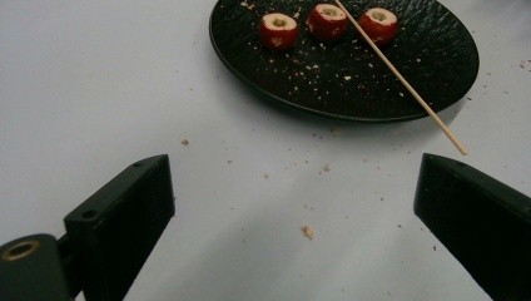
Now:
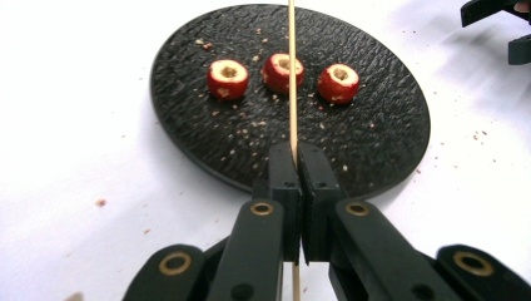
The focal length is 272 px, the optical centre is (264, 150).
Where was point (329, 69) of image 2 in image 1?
[368, 13]
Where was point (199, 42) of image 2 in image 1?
[244, 4]
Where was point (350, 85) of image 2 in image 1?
[389, 24]
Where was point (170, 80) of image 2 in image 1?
[227, 36]
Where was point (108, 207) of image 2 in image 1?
[191, 145]
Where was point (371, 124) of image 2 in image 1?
[417, 60]
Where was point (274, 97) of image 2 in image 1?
[321, 45]
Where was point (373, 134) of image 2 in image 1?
[421, 67]
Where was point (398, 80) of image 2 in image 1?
[438, 19]
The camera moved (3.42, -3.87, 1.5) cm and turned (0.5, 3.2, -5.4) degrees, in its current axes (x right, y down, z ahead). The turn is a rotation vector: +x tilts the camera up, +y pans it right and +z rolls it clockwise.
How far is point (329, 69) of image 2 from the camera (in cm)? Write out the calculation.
Same point in image 1: (368, 13)
Lens distortion: small
Without the rotation = (368, 13) rotated by (-0.5, -3.2, 5.4) degrees = (362, 28)
Parallax in y = 28 - 69 = -41 px
Pixels from centre = 28 - 150 = -122 px
Depth = (focal length * move down - pixels from centre * move ahead) / parallax = (272 * (-3.87) - (-122) * 1.5) / (-41) = (-1052.64 - (-183)) / (-41) = -869.64 / (-41) = 21.2 cm
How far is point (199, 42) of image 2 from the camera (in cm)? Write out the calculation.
Same point in image 1: (244, 4)
Lens distortion: small
Without the rotation = (244, 4) rotated by (-0.5, -3.2, 5.4) degrees = (243, 4)
Parallax in x = 243 - 199 = 44 px
Pixels from centre = 243 - 264 = -21 px
Depth = (focal length * move right - pixels from centre * move ahead) / parallax = (272 * 3.42 - (-21) * 1.5) / 44 = (930.24 - (-31.5)) / 44 = 961.74 / 44 = 21.9 cm
